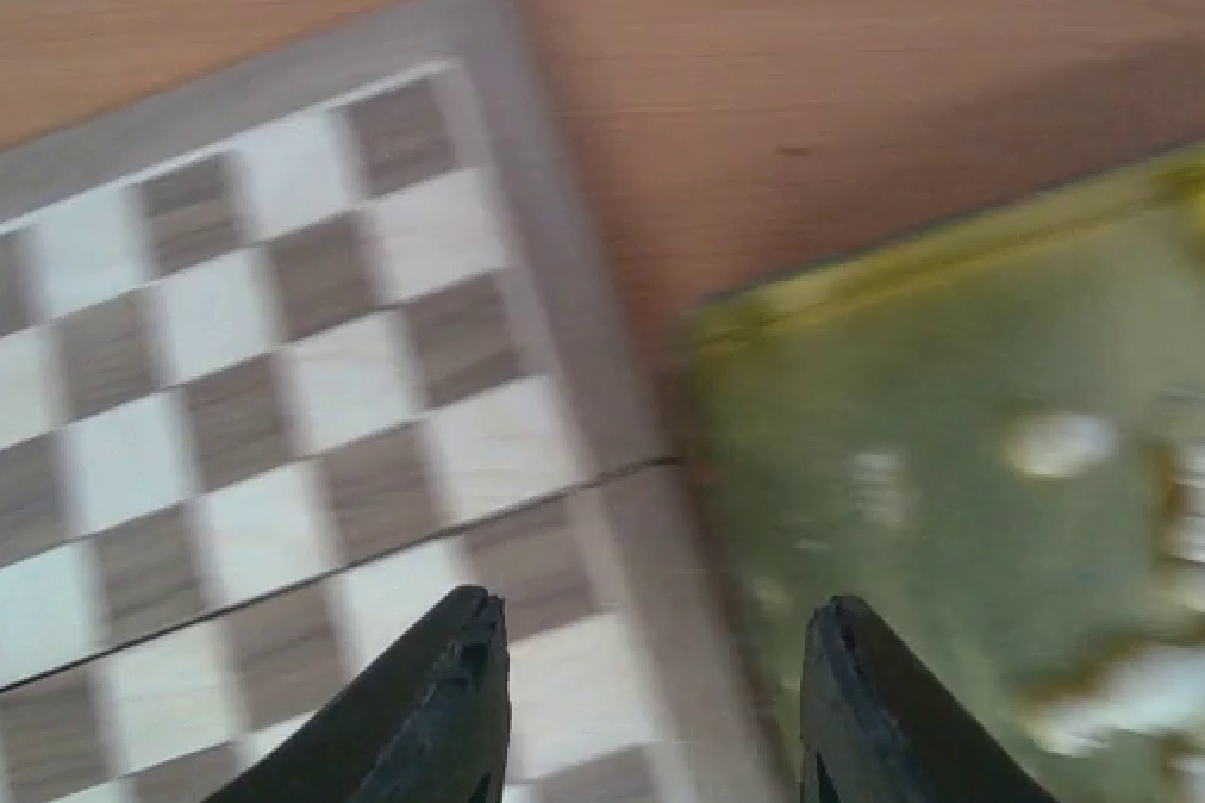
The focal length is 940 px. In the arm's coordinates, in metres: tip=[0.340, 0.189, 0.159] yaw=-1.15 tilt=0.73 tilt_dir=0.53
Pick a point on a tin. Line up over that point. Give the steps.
Tin: pixel (963, 439)
Going straight down, the gripper lands at: (723, 585)
Gap right in the picture ≈ 0.060 m
Gap up in the picture ≈ 0.034 m
Picture right, in the arm's axes = (cos(yaw), sin(yaw)) = (cos(-1.15), sin(-1.15)) = (0.408, -0.913)
Picture up, in the arm's axes = (-sin(yaw), cos(yaw)) = (0.913, 0.408)
Move = gap right × picture right + gap up × picture up = 0.060 × (0.408, -0.913) + 0.034 × (0.913, 0.408) = (0.056, -0.041) m
Goal = tip + move = (0.340, 0.189) + (0.056, -0.041) = (0.396, 0.148) m
Length of the move = √(0.056² + (-0.041)²) = 0.069 m
Lined up before moving (within 0.02 m)? 0.069 ≥ 0.02, so no
